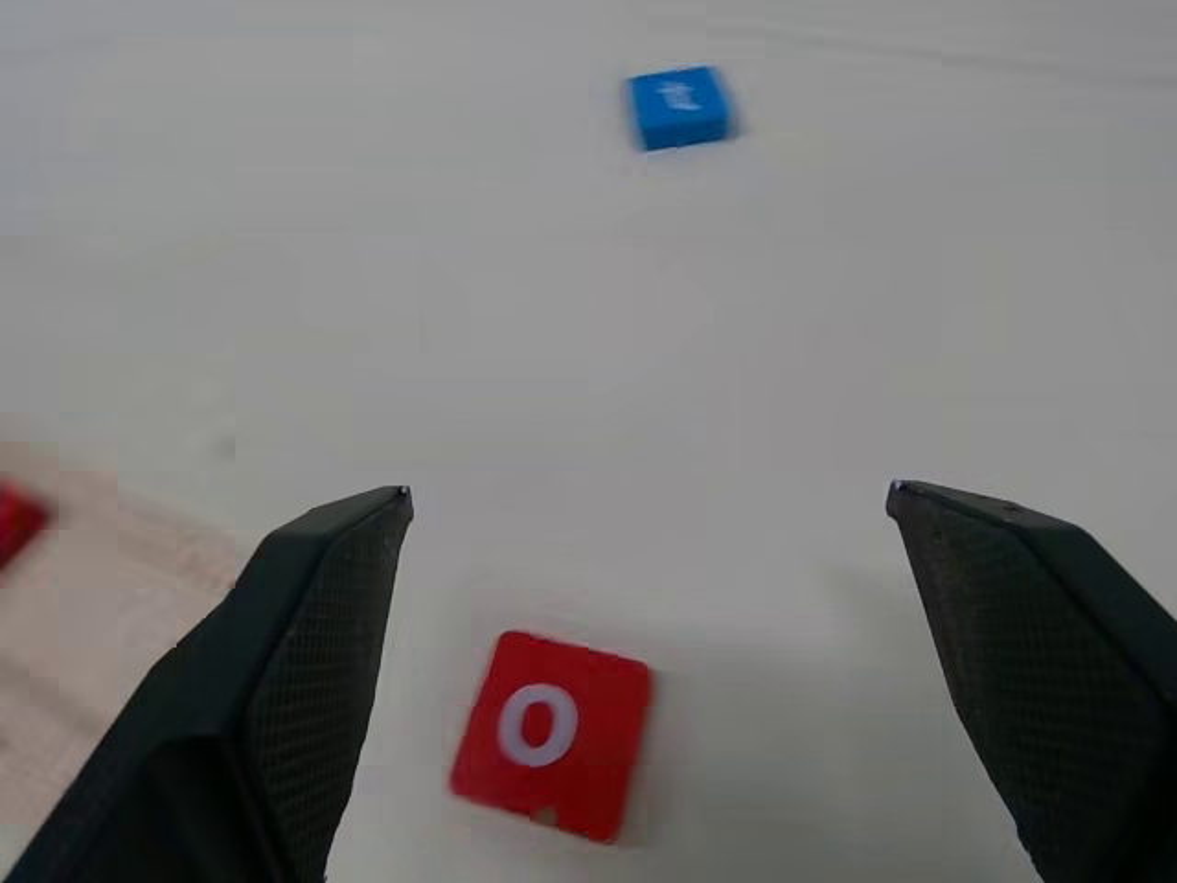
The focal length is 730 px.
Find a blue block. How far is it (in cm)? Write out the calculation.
Location: (677, 109)
Edge pixels: (631, 115), (729, 101)
Span in pixels = sqrt((729 - 631)**2 + (115 - 101)**2) = 99 px
Real span ~ 3.2 cm
Depth = focal length * real span / span in pixels = 730 * 3.2 / 99 = 23.6 cm
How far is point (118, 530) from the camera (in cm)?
16.7
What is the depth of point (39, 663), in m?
0.150
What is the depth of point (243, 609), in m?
0.067
